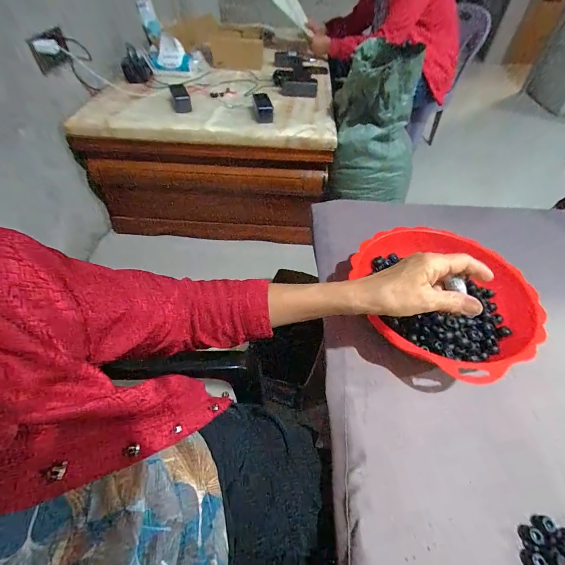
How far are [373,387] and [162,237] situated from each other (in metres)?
1.32

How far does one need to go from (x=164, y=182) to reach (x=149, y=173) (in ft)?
0.20

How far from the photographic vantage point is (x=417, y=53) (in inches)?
37.88

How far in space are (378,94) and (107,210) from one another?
45.75 inches

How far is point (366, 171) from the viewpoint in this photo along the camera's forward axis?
3.872 feet

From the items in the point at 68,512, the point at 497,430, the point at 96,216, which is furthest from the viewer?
the point at 96,216

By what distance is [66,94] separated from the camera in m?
1.09

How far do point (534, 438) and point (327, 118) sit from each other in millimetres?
1034

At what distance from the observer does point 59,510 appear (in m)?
0.19

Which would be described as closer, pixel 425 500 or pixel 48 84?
pixel 425 500

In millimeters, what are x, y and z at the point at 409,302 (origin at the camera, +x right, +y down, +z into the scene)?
(122, 20, 300)

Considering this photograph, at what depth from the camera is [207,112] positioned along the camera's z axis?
3.758 ft

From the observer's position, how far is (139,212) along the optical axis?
136.8 centimetres

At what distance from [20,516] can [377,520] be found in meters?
0.30

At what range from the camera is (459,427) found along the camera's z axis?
0.38 m

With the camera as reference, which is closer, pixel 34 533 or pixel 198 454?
pixel 34 533

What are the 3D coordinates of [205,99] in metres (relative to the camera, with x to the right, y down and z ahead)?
(-0.304, -0.718, 1.230)

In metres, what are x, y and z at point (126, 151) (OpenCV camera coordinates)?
(-0.563, -0.475, 1.130)

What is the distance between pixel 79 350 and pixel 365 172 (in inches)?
45.46

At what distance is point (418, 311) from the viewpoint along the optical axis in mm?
305

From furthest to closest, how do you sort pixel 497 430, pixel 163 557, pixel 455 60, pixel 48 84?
pixel 455 60 > pixel 48 84 > pixel 497 430 > pixel 163 557

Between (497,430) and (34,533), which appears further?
(497,430)

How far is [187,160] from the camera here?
1133mm
